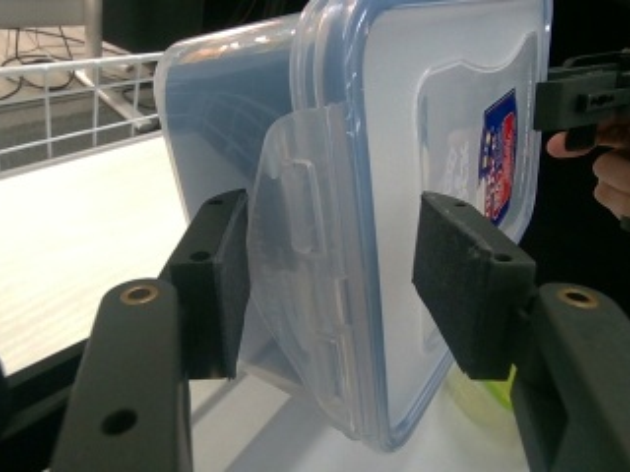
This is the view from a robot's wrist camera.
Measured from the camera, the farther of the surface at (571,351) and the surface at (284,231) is the surface at (284,231).
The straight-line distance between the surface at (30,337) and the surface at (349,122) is 360 millimetres.
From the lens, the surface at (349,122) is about 101 millimetres away.
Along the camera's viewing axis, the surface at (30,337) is 344 millimetres out.
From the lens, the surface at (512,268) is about 82 millimetres away.
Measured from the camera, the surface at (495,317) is 83 millimetres away.
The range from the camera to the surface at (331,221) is 118 millimetres.
